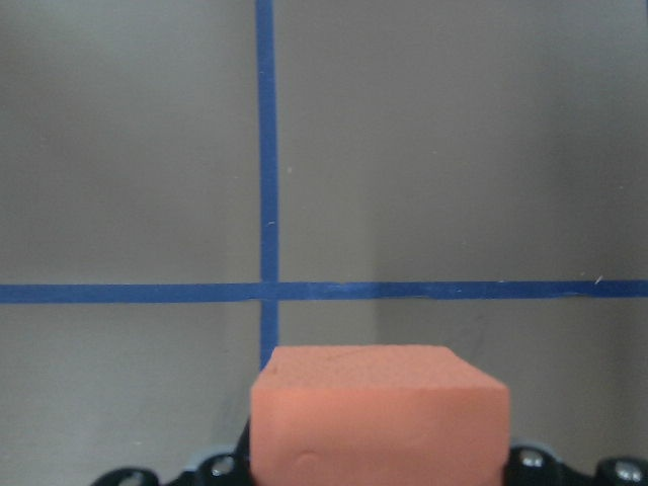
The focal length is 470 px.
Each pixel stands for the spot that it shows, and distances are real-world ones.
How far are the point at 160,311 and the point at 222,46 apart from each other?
15.1cm

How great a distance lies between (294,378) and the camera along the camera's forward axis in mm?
125

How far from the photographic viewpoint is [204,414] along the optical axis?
0.817 feet

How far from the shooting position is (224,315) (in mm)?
253

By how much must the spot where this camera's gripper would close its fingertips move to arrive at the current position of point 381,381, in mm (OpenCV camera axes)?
(2, -22, -38)

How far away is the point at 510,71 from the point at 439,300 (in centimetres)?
13.9

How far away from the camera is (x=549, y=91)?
27.3cm

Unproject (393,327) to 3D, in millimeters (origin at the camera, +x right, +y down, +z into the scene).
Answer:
(37, 45, 258)

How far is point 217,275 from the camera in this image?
25.5 cm

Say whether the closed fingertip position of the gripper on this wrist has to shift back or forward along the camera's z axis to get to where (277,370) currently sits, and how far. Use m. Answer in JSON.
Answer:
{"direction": "back", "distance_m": 0.027}

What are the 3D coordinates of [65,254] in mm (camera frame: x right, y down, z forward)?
(-139, 5, 251)

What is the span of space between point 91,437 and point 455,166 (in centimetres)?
24.5

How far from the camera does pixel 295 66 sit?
26.5 centimetres

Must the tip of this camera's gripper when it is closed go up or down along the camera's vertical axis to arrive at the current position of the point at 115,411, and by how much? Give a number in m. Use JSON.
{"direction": "down", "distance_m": 0.030}

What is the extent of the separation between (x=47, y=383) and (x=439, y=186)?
0.775ft

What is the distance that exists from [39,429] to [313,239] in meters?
0.17

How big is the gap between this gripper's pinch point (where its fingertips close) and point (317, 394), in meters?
0.05

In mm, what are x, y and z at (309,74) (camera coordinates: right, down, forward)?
(-9, -96, 266)

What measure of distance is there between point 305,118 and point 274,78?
0.03 meters

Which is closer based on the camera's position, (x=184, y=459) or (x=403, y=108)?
(x=184, y=459)

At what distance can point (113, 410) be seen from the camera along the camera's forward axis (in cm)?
24.7

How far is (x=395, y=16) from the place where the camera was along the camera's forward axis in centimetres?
27.1

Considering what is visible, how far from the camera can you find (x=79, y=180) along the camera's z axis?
0.835ft
